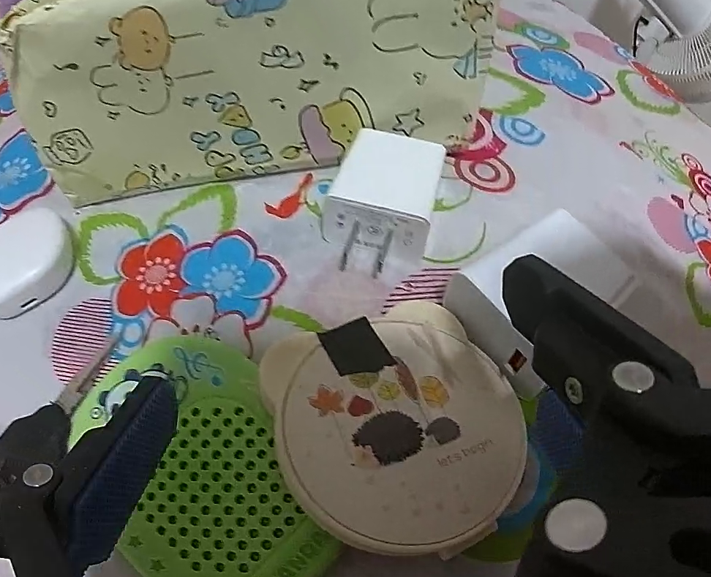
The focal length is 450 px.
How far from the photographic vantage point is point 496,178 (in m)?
0.200

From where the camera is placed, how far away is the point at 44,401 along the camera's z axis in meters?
0.130

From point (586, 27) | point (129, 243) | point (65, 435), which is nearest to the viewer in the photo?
point (65, 435)

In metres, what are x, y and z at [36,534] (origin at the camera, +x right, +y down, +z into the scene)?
(-0.051, 0.041, 0.051)

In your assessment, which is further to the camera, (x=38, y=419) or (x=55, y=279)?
(x=55, y=279)

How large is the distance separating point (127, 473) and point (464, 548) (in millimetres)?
87

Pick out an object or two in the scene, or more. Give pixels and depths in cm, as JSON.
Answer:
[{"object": "green perforated case", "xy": [218, 497], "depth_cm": 11.3}, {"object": "round cream case", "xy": [401, 446], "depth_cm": 11.5}]

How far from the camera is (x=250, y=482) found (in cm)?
11.5

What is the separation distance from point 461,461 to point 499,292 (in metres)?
0.052

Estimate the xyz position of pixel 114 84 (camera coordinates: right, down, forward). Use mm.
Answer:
(-87, -72, 133)

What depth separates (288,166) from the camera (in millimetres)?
190

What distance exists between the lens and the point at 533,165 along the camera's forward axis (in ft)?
0.680

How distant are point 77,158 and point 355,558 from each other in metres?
0.177

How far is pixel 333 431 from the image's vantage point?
11.6cm

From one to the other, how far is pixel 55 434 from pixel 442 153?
0.584ft

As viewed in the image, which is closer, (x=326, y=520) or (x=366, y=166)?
(x=326, y=520)

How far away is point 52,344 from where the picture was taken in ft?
0.469

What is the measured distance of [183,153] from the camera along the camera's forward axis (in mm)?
170
